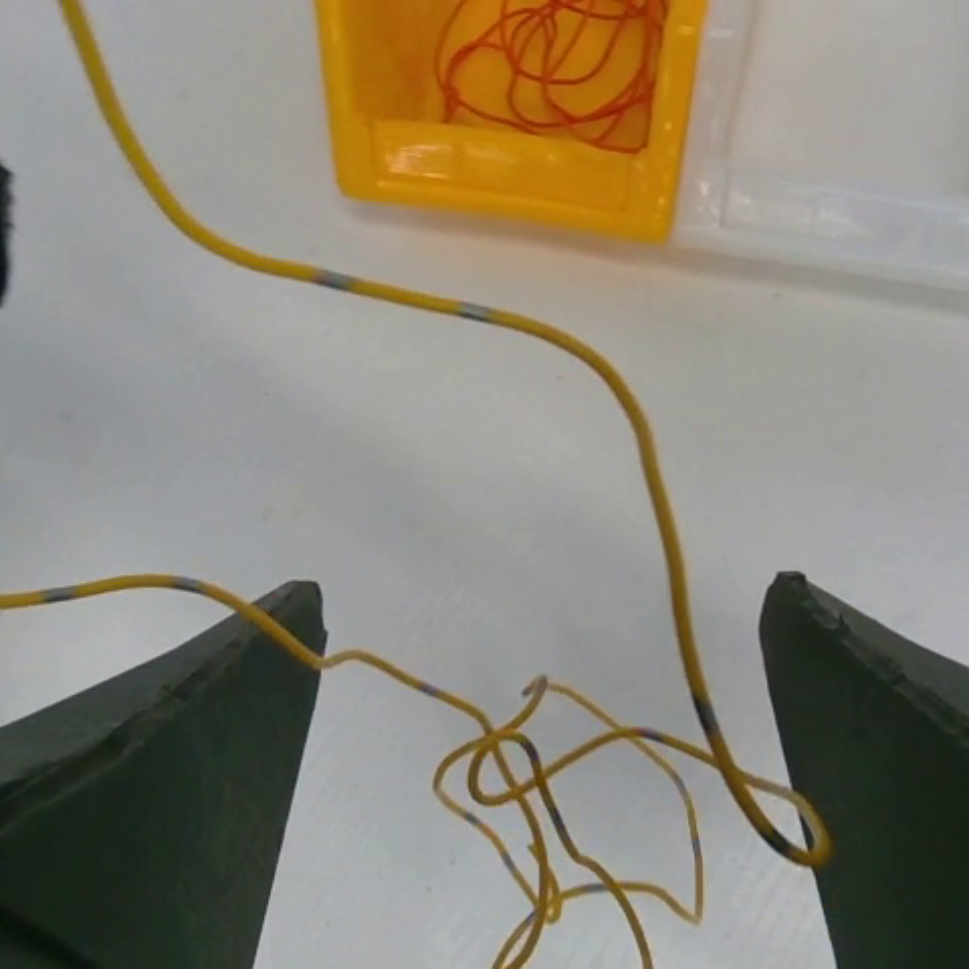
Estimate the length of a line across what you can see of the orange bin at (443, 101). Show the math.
Physical span ≈ 11.9 cm
Edges: (330, 121), (687, 121)
Span in the image = 687 - 330 = 357 px
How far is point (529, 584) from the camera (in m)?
0.303
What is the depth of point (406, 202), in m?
0.310
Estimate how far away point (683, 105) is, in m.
0.266
